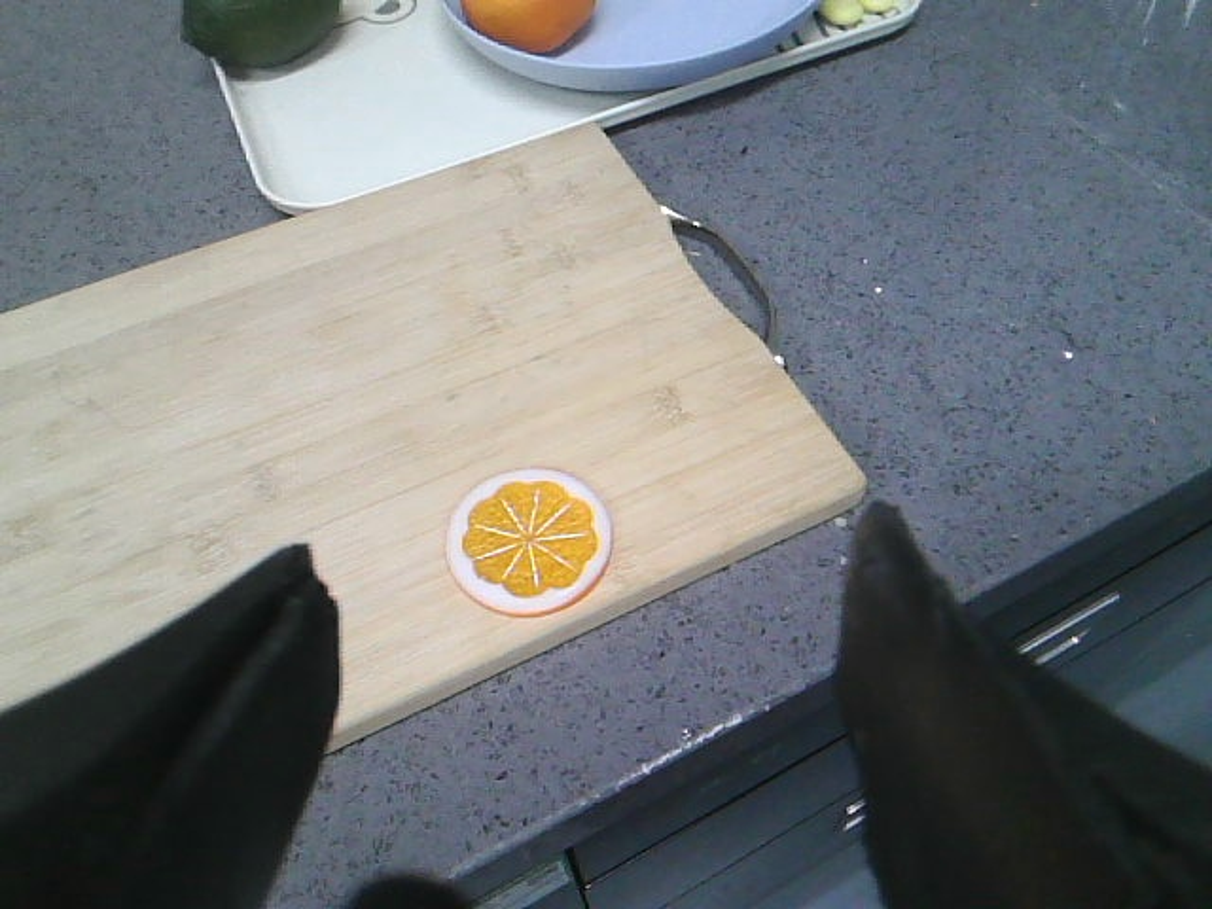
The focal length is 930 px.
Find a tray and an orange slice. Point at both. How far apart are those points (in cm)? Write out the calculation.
Tray: pixel (392, 103), depth: about 50.6 cm
Orange slice: pixel (527, 538), depth: about 32.6 cm
Gap across the image: about 23.0 cm
Depth gap = 50.6 - 32.6 = 18.0 cm
Straight-line distance = sqrt(gap across the image^2 + depth gap^2) = sqrt(23.0^2 + 18.0^2) = 29.2 cm
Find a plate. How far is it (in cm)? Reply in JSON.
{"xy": [641, 46], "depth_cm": 52.6}
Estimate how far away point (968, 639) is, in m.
0.086
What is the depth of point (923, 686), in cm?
9.1
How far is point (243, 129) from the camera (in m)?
0.481
